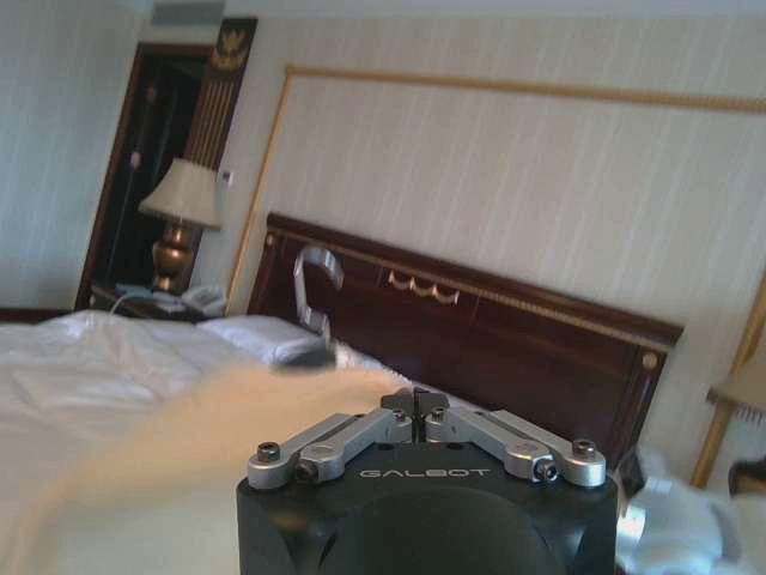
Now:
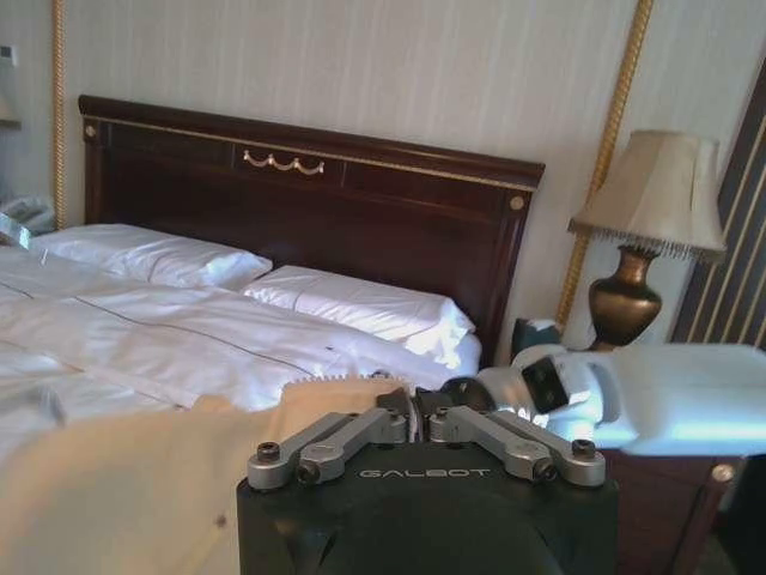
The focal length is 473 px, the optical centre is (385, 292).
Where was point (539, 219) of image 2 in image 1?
[673, 382]
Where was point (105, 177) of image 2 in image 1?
[272, 278]
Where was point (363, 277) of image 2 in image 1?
[479, 406]
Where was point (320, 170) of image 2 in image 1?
[454, 300]
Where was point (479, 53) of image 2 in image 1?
[621, 216]
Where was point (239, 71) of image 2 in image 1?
[399, 207]
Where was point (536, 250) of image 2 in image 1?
[668, 414]
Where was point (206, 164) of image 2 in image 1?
[355, 280]
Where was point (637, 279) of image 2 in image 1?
out of view
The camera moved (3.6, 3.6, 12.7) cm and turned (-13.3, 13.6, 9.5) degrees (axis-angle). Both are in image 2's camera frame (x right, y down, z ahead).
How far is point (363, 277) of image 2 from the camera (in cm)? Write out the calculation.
In image 1: (479, 406)
Lens distortion: small
With the camera's turn undone = (479, 406) rotated by (13.3, -13.6, -9.5) degrees = (372, 286)
Parallax in x = 372 − 363 = 9 px, too small to triangulate
Depth ≈ 186.6 cm
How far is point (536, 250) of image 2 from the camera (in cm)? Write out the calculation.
In image 1: (668, 414)
Lens distortion: small
With the camera's turn undone = (668, 414) rotated by (13.3, -13.6, -9.5) degrees = (534, 262)
Parallax in y = 262 − 250 = 12 px
Pixels from centre = 262 − 292 = -30 px
Depth = (focal length × move down − pixels from centre × move ahead) ÷ parallax = (473 × 3.6 − (-30) × 12.7) ÷ 12 = (1702.8 − (-381)) ÷ 12 = 2083.8 ÷ 12 = 173.7 cm
